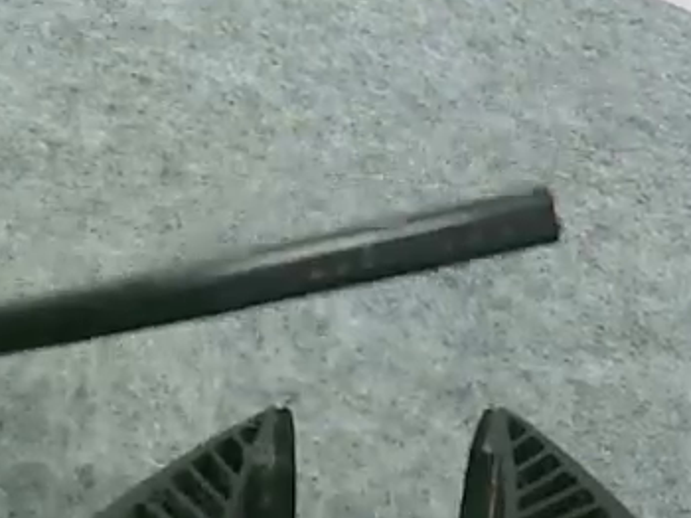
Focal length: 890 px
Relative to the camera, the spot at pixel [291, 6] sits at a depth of 30cm.
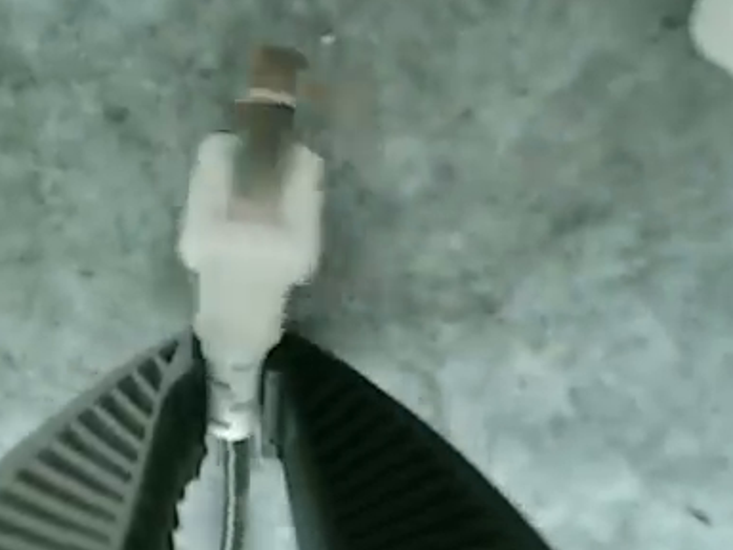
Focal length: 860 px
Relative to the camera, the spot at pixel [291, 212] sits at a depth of 10cm.
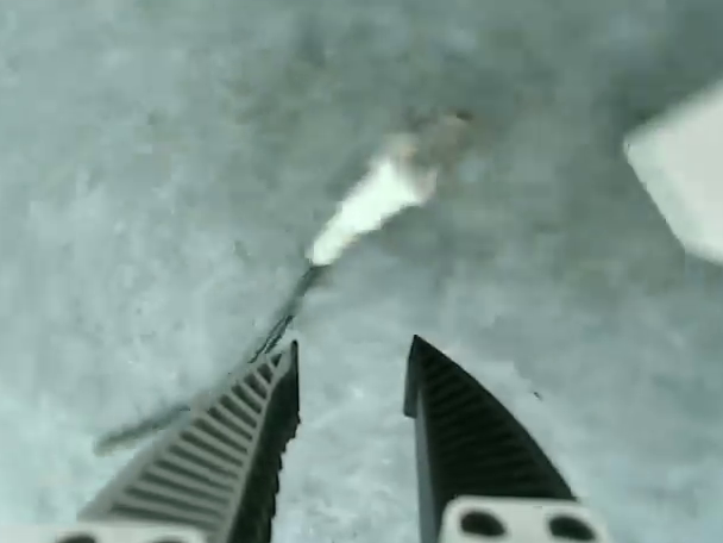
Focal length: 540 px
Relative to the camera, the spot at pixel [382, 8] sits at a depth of 13cm.
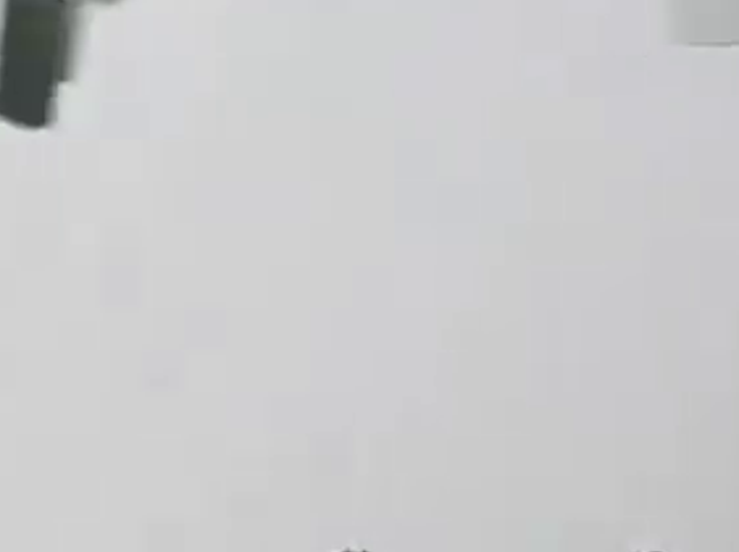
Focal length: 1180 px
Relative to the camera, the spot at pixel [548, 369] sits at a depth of 50cm.
